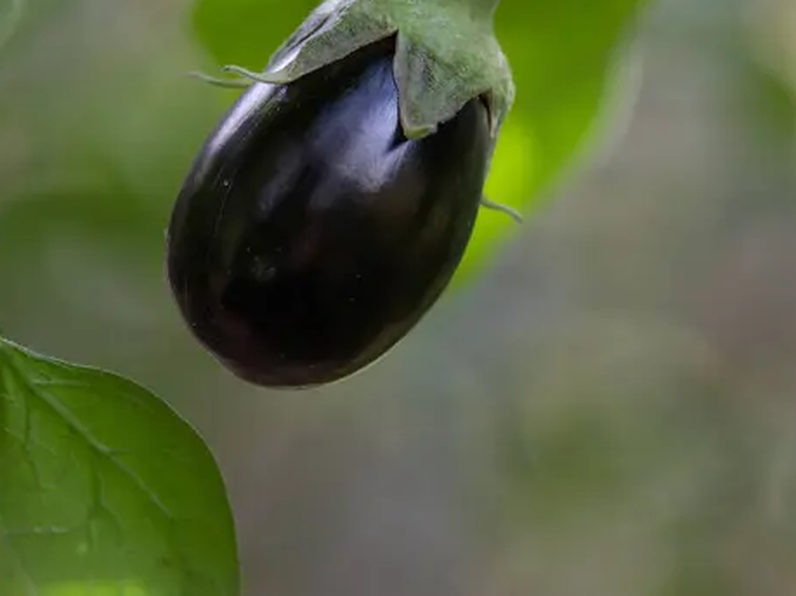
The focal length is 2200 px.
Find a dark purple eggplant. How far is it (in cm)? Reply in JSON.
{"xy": [323, 222], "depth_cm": 57.7}
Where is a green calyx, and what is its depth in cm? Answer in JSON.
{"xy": [424, 30], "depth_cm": 60.5}
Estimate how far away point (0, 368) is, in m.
0.601
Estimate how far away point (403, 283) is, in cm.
58.2
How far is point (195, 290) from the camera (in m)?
0.590
